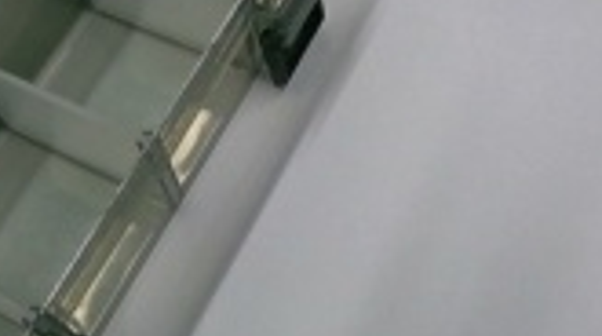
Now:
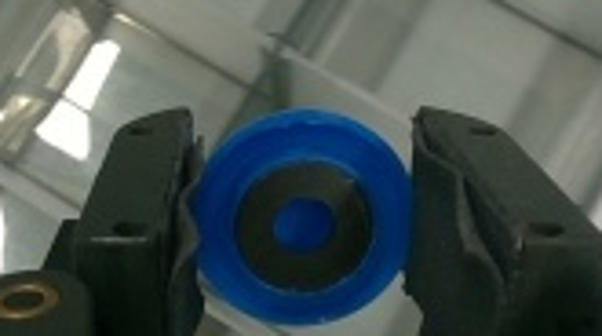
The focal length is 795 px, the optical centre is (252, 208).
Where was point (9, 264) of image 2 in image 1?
out of view
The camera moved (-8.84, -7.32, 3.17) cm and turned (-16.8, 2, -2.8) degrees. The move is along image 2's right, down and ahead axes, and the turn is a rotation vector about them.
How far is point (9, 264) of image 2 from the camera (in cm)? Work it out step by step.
Same point in image 1: out of view, so can't triangulate
Depth by eye ≈ 19.1 cm
